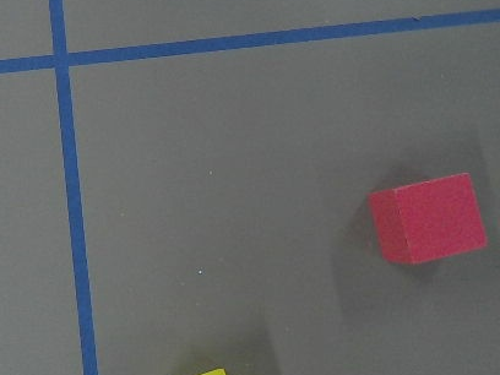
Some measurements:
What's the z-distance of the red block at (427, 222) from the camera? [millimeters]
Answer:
363 mm.
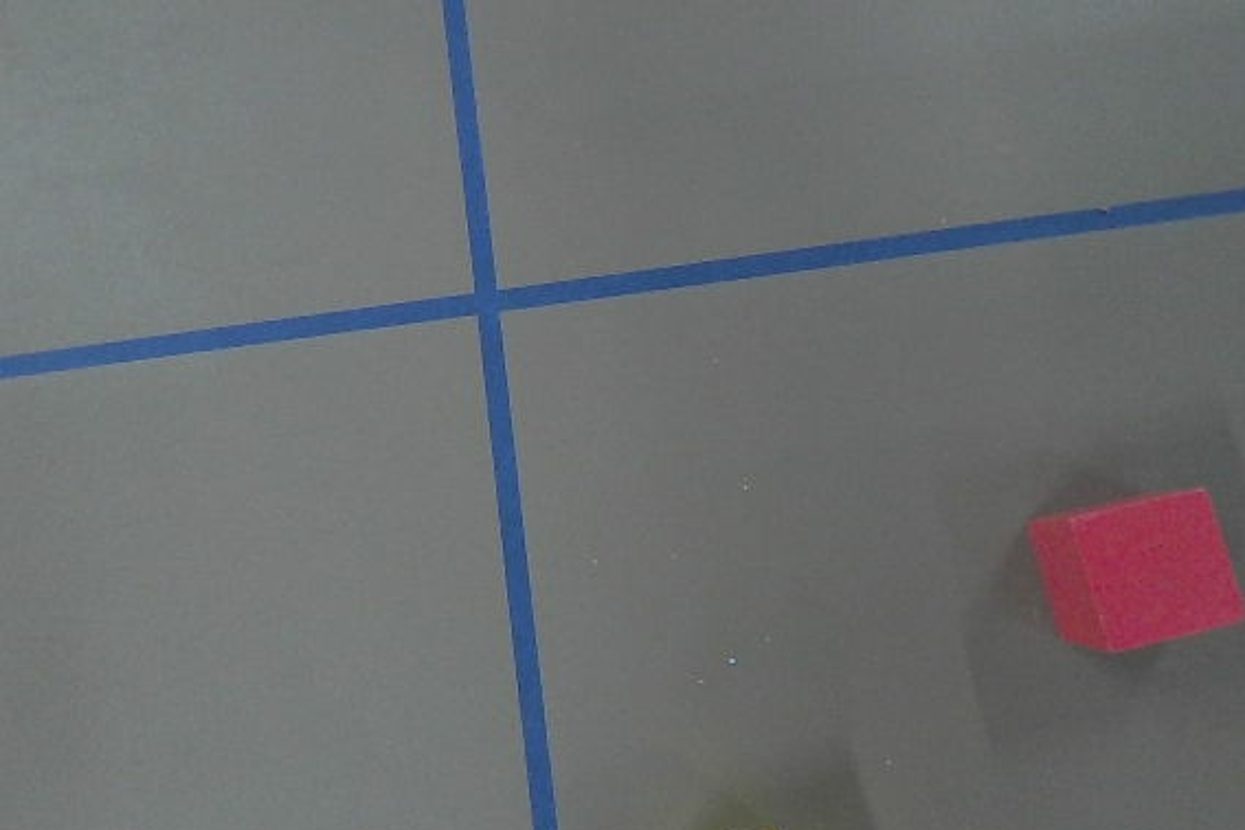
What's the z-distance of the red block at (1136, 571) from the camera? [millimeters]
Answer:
366 mm.
